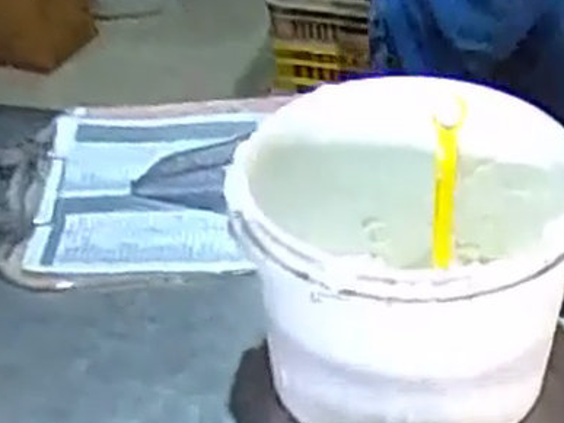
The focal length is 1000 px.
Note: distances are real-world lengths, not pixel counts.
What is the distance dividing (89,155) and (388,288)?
0.45 meters

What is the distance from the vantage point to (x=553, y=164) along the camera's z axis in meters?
0.68

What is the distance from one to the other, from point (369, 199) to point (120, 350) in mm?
209

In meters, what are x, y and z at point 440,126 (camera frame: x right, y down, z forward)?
(0.111, -0.060, 0.698)

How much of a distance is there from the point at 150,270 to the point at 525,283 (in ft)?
1.14

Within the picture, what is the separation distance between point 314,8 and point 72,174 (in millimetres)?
1073

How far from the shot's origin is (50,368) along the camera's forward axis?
2.497 ft

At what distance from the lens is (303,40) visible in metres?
1.98

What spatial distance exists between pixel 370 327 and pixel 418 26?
93.9cm

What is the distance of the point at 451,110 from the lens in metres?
0.69

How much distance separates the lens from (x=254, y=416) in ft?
2.32

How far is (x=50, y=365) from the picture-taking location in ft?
2.50

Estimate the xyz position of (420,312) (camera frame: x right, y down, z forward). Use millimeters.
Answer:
(76, 56, 548)

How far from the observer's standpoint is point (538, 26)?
58.84 inches

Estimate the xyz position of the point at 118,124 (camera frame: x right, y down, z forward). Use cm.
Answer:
(-14.0, -7.8, 95.3)

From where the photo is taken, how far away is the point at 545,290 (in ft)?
1.87

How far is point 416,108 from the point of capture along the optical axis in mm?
702

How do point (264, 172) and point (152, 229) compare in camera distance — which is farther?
point (152, 229)

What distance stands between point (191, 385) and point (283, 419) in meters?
0.07
